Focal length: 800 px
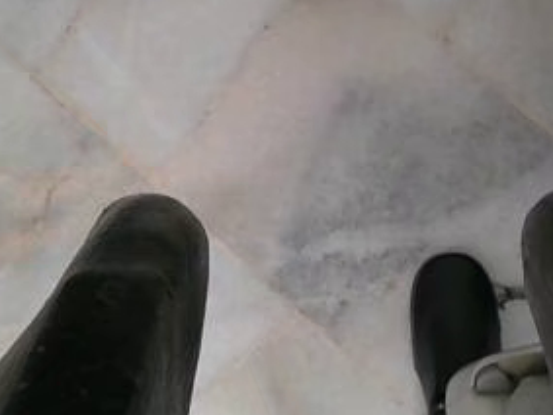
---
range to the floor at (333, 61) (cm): 66.5
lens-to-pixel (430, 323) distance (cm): 62.6
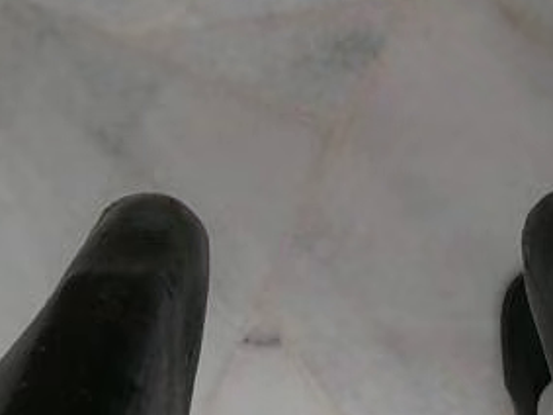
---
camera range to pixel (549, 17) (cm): 64.2
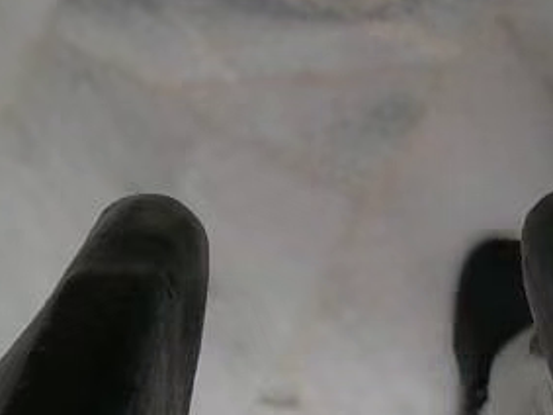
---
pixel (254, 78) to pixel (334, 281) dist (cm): 18.0
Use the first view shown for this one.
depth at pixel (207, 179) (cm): 68.0
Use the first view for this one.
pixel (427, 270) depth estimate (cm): 64.6
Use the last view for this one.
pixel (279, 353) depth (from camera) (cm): 66.6
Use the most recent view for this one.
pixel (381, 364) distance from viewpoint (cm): 65.2
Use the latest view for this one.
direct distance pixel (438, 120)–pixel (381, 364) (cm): 20.5
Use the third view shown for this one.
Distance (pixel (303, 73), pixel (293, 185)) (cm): 9.2
